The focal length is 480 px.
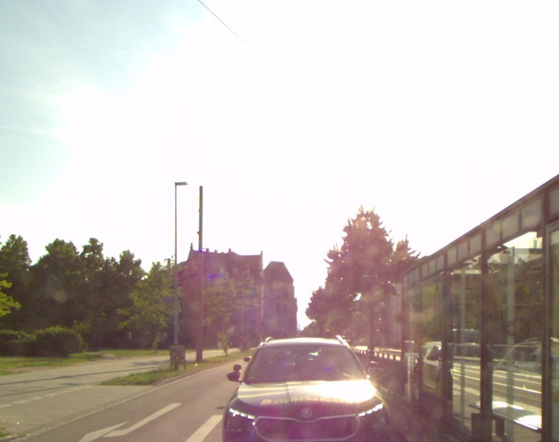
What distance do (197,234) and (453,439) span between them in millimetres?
25834

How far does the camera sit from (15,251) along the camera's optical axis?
50.3 metres

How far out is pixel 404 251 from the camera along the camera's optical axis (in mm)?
16381

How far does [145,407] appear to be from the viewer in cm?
1103

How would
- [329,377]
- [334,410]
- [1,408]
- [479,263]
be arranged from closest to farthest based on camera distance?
[334,410] < [479,263] < [329,377] < [1,408]

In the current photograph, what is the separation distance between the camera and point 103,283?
5819 cm

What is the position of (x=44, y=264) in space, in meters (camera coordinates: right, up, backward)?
(-26.30, -5.16, -54.83)

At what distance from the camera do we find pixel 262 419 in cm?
427

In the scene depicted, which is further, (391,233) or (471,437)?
(391,233)

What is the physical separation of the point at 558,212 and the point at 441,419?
12.2ft

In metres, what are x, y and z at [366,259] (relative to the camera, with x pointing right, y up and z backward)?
(3.03, -1.39, -16.56)

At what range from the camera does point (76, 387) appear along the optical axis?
14.7 m

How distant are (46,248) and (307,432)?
57.4 meters

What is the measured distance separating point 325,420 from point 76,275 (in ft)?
173

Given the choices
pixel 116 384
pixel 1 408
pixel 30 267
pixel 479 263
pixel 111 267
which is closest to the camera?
pixel 479 263

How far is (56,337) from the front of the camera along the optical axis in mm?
33766

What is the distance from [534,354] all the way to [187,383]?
20569mm

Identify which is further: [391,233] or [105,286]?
[105,286]

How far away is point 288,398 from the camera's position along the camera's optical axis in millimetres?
4889

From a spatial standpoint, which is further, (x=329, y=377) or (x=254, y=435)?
(x=329, y=377)

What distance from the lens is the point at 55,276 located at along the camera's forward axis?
176 feet

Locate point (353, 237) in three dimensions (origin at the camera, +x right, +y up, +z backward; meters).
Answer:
(2.62, -0.64, -16.87)

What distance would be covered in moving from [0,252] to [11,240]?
144 inches
